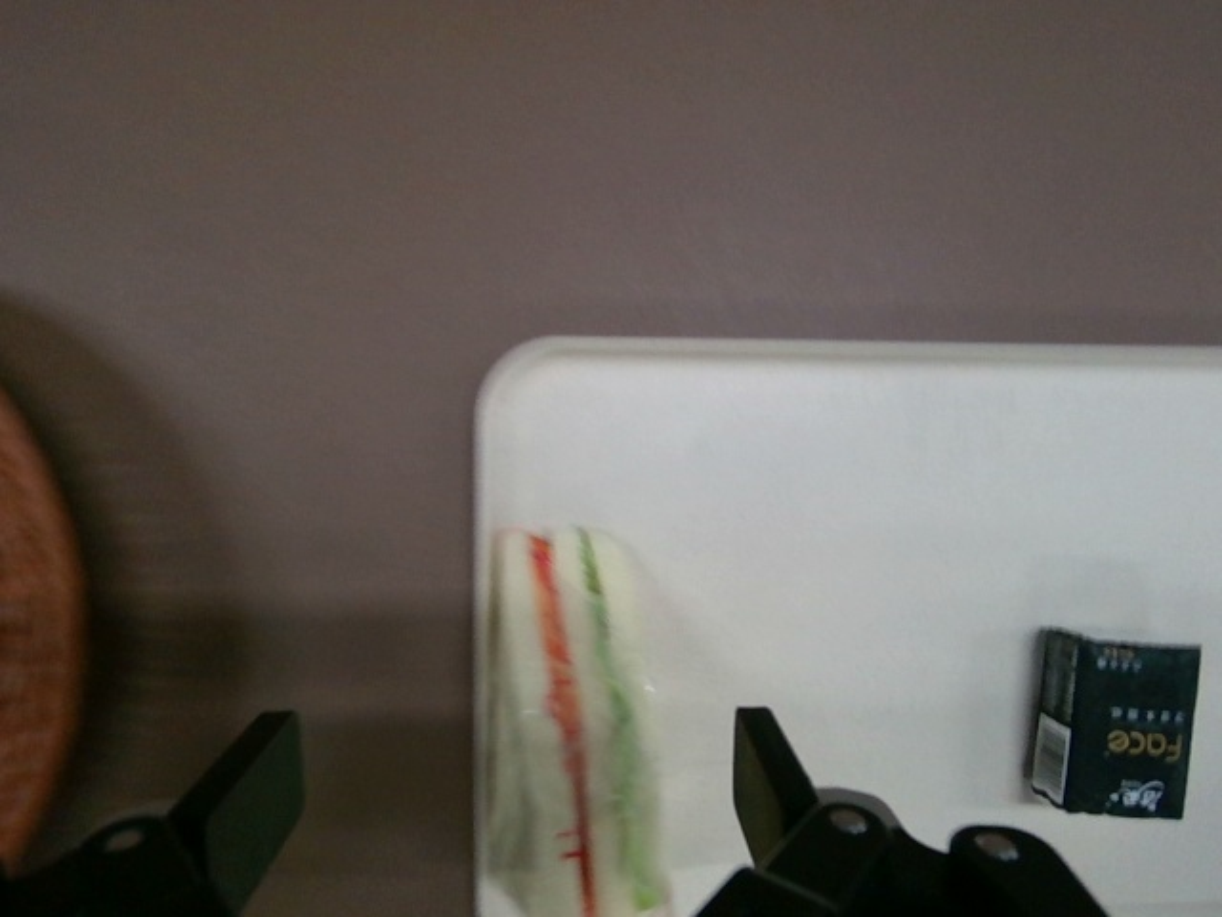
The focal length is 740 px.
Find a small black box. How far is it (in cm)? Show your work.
Pixel: (1119, 723)
Edge pixels: (1102, 814), (1121, 643)
Apparent span = √((1121 − 1102)² + (814 − 643)²) = 172 px
True span ≈ 7.0 cm
Depth = focal length × true span / apparent span = 740 × 7.0 / 172 = 30.1 cm
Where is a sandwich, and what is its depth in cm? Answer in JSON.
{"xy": [571, 707], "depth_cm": 28.1}
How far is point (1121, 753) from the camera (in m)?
0.299
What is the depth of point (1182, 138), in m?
0.328
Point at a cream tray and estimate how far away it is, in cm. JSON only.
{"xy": [862, 499], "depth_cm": 31.8}
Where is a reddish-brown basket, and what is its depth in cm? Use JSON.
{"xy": [29, 629], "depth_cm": 26.0}
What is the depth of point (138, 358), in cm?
30.0
